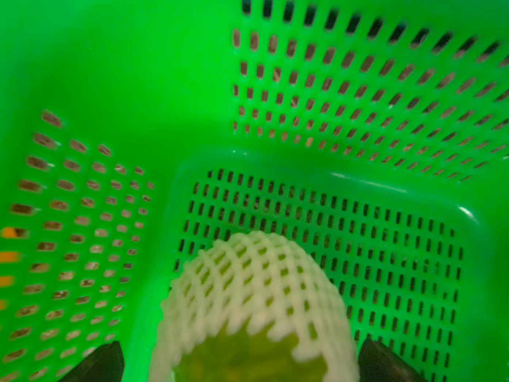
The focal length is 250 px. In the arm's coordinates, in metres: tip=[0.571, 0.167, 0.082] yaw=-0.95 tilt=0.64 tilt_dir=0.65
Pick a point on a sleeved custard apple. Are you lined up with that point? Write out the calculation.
Sleeved custard apple: at (252, 375)
Going straight down, the gripper lands at: (237, 357)
Offset right in the picture: about 0.005 m
Offset up in the picture: about 0.005 m (measured parallel to the ground, though from here the point appears below the landing spot)
Picture right, in the arm's axes = (cos(yaw), sin(yaw)) = (cos(-0.95), sin(-0.95)) = (0.582, -0.813)
Picture up, in the arm's axes = (-sin(yaw), cos(yaw)) = (0.813, 0.582)
Move = offset right * picture right + offset up * picture up = 0.005 * (0.582, -0.813) + 0.005 * (0.813, 0.582) = (0.007, -0.001) m
New position = tip + move = (0.571, 0.167) + (0.007, -0.001) = (0.578, 0.166) m
Distance to move = sqrt(0.007^2 + (-0.001)^2) = 0.007 m
Lined up (within 0.02 m)? 0.007 < 0.02, so yes
